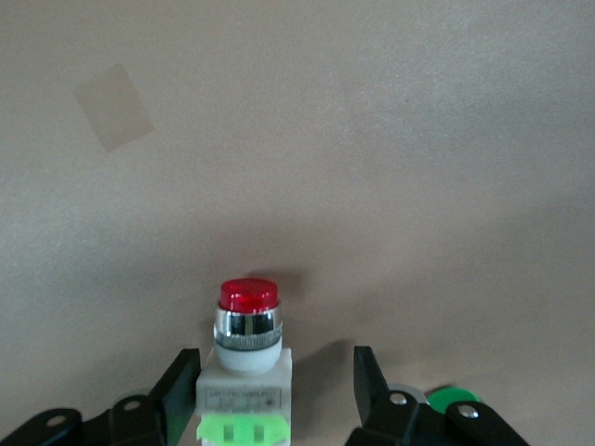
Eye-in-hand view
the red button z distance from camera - 13.7 centimeters.
